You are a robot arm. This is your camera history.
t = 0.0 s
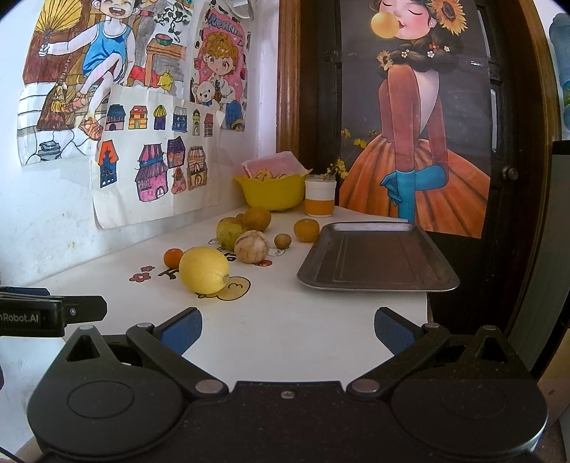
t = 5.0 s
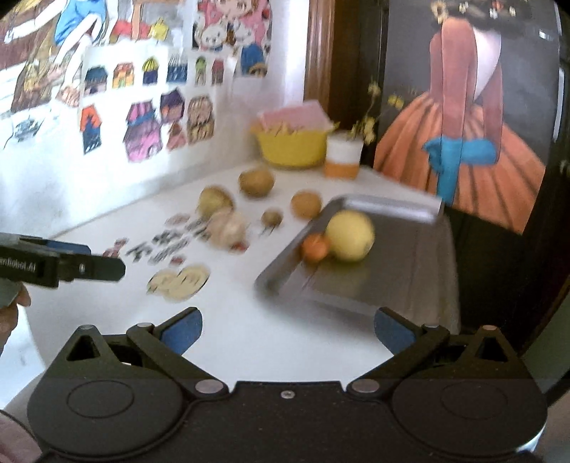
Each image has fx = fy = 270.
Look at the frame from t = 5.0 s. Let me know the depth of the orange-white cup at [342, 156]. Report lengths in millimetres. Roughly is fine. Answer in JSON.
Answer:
{"estimate_mm": 549}
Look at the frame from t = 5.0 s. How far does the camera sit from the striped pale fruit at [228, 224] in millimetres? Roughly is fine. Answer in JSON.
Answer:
{"estimate_mm": 320}
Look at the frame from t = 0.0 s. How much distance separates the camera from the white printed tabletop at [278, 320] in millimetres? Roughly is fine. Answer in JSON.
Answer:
{"estimate_mm": 255}
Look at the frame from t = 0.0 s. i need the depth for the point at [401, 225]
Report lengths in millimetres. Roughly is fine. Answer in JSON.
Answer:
{"estimate_mm": 529}
